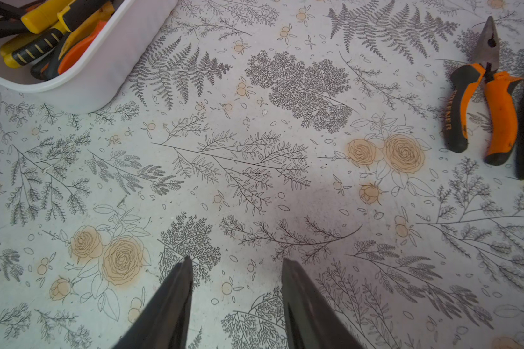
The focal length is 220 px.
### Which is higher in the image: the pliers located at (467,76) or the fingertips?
The pliers located at (467,76).

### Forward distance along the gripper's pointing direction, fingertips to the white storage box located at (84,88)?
Approx. 14.6 cm.

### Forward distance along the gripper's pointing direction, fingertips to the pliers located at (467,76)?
Approx. 17.0 cm.

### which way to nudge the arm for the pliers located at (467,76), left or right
Right.

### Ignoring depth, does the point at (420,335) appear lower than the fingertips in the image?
Yes.

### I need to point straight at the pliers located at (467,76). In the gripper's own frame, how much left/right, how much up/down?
23.8 cm right and 5.6 cm up.

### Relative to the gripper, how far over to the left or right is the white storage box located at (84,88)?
14.4 cm left.

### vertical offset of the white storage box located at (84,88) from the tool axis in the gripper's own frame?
4.9 cm up.

